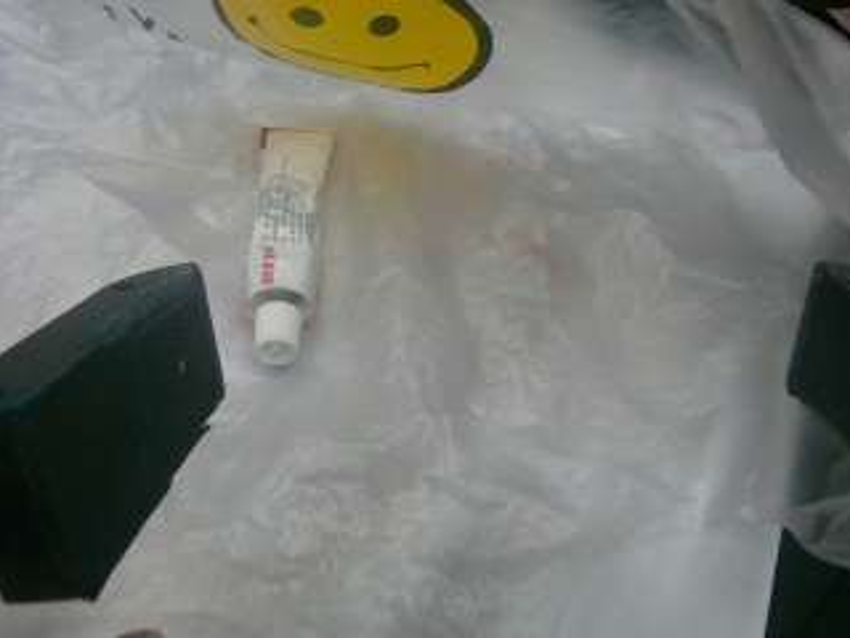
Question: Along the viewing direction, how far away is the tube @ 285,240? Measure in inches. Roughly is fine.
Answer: Roughly 8 inches from the viewpoint.

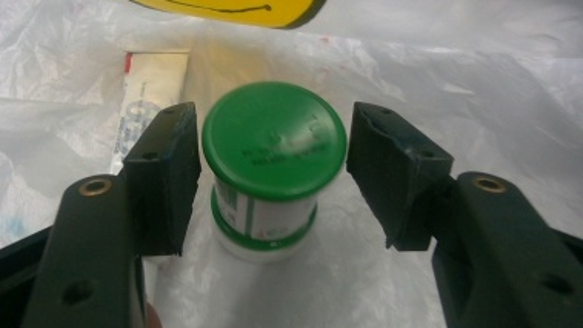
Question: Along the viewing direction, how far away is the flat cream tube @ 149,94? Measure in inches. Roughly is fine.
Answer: Roughly 6 inches from the viewpoint.

